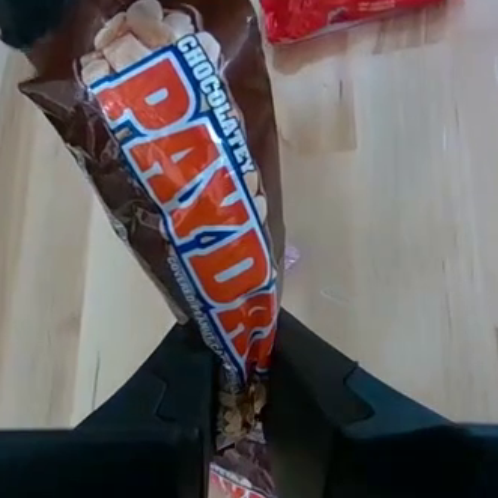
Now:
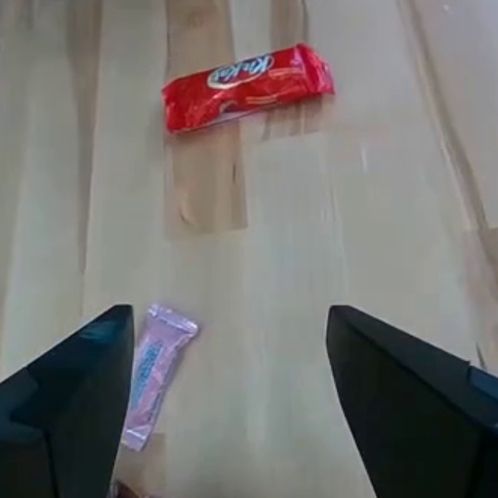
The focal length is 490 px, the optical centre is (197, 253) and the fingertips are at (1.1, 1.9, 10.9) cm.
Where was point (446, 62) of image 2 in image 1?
out of view
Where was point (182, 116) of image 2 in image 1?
[284, 26]
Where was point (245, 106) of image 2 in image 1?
[357, 13]
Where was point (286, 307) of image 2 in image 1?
[400, 236]
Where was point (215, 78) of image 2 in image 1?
out of view
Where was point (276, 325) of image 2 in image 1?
[387, 254]
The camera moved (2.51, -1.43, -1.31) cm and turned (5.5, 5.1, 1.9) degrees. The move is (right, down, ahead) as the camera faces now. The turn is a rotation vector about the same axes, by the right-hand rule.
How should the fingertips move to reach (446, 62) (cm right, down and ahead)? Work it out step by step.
Match in image 1: out of view, so can't triangulate
Depth ≈ 24.2 cm
Right of the camera ≈ 12.4 cm
Down from the camera ≈ -9.6 cm
Offset = (right, down, depth) − fingertips = (12.4, -9.6, 24.2) − (1.1, 1.9, 10.9) = (11.3, -11.5, 13.3) cm
Between the fingers? no
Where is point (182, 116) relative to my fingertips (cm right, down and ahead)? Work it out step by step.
Match in image 1: (284, 26)
Lens distortion: small
Corrected for the turn = (284, 26) rotated by (-5.5, -5.1, -1.9) degrees = (231, 81)
Disparity in x = 231 − 182 = 49 px
Pixels from centre = 231 − 197 = 34 px
Depth = (focal length × move right − pixels from centre × move ahead) / disparity = (490 × 2.51 − 34 × (-1.31)) / 49 = (1229.9 − (-44.54)) / 49 = 1274.44 / 49 = 26.0 cm
Right of the camera = (x − centre x) × depth / focal length = (182 − 197) × 26.0 / 490 = -0.8 cm
Down from the camera = (y − centre y) × depth / focal length = (116 − 253) × 26.0 / 490 = -7.3 cm
Offset = (right, down, depth) − fingertips = (-0.8, -7.3, 26.0) − (1.1, 1.9, 10.9) = (-1.9, -9.2, 15.1) cm
Between the fingers? no
